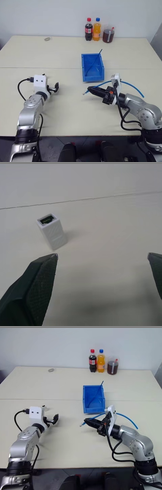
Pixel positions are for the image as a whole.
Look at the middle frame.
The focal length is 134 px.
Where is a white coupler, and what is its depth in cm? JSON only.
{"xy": [52, 231], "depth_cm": 14.3}
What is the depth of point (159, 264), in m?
0.085
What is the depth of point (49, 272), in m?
0.083
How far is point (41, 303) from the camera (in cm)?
6.9
